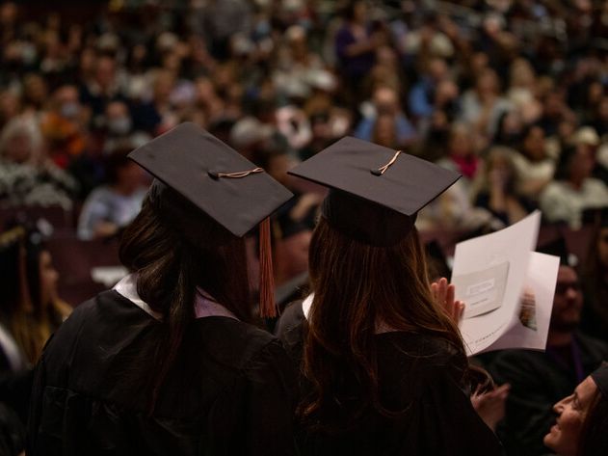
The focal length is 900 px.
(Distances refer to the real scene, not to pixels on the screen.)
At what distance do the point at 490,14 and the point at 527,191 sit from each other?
7.45 m

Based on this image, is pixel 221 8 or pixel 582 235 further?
pixel 221 8

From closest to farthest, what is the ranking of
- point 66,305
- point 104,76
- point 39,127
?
point 66,305
point 39,127
point 104,76

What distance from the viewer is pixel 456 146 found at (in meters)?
8.42

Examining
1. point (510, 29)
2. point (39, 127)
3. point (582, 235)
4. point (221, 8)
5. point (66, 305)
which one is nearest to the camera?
point (66, 305)

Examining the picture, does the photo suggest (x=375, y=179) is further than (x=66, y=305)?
No

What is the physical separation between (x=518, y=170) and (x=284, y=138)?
2.15m

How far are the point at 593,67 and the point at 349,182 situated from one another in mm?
11603

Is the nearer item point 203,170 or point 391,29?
point 203,170

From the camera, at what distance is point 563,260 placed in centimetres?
363

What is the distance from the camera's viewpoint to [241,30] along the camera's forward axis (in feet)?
41.1

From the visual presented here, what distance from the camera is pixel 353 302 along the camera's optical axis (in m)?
2.11

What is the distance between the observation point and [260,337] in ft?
6.32

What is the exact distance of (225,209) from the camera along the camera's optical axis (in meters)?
1.96

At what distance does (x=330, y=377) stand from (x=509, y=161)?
20.7 feet

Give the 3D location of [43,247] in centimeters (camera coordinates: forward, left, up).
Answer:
(389, 113, -8)

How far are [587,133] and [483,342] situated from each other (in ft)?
25.0

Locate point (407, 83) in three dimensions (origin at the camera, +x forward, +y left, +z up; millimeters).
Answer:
(11953, -1372, 1923)

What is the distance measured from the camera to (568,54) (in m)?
13.9

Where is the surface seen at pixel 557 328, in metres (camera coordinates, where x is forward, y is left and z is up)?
(3.56, -1.00, -0.40)

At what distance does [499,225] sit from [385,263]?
11.6 ft

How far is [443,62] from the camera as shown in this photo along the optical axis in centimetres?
1209

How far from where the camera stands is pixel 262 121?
8.12 metres
